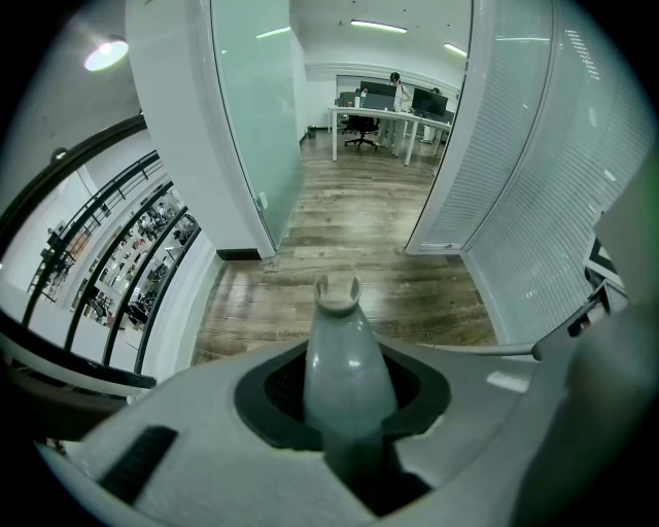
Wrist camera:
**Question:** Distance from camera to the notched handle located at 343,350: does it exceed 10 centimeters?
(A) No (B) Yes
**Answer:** A

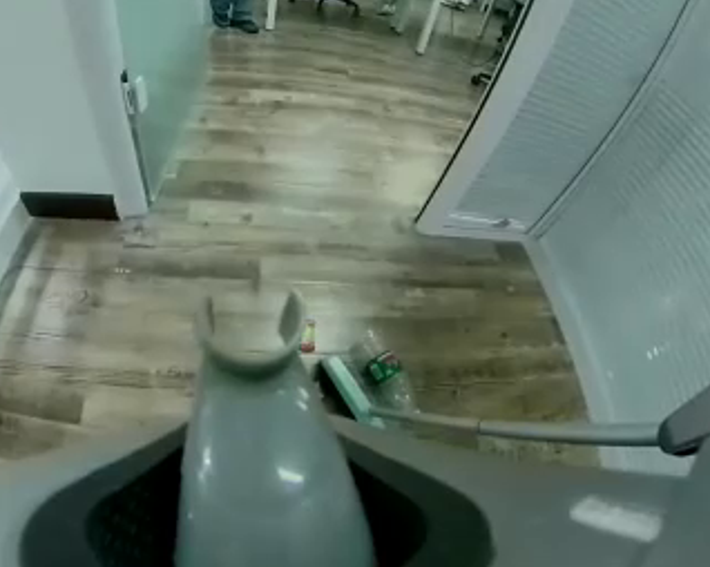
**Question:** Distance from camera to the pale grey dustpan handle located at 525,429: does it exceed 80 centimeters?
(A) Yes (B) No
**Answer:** B

